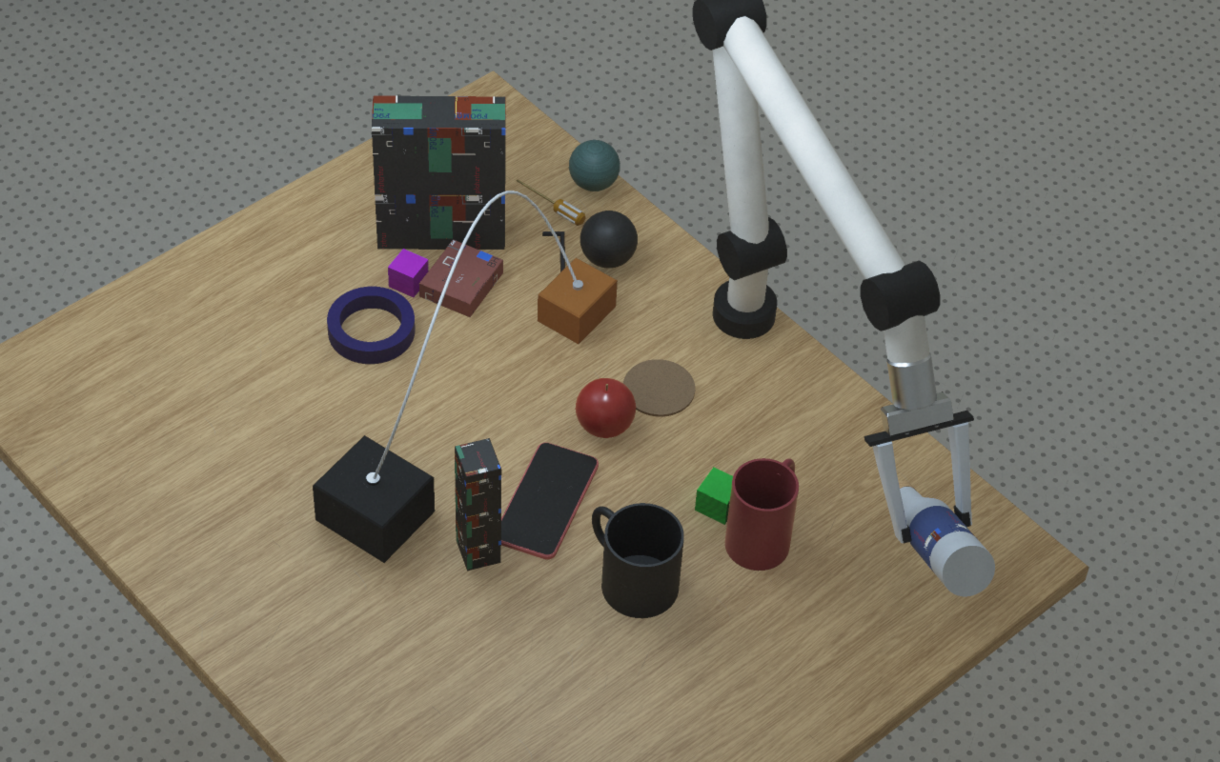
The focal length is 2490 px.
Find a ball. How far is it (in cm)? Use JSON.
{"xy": [594, 165], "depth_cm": 317.9}
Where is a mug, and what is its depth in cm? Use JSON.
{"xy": [640, 558], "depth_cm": 284.5}
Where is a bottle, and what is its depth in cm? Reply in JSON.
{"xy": [946, 544], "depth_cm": 269.3}
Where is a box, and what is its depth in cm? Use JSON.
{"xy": [477, 504], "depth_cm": 274.0}
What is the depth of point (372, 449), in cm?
285.1
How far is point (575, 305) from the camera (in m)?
3.03
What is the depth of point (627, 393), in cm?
293.3
